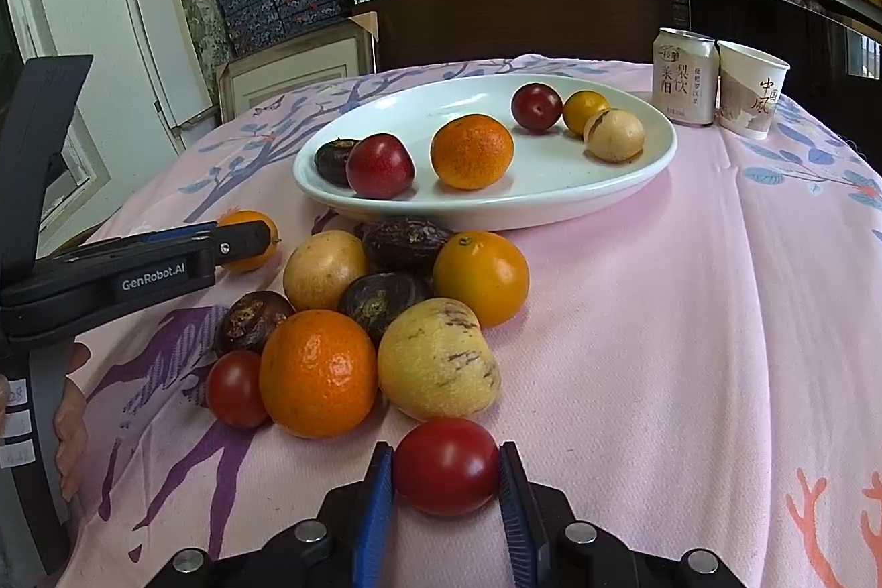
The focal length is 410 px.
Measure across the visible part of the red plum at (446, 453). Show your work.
Actual size ≈ 2.9 cm
Endpoints: (446, 418), (446, 517)
Size in the image = 517 - 418 = 99 px
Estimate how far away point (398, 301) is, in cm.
16.0
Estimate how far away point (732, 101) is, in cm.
25.8
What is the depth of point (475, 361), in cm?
12.3
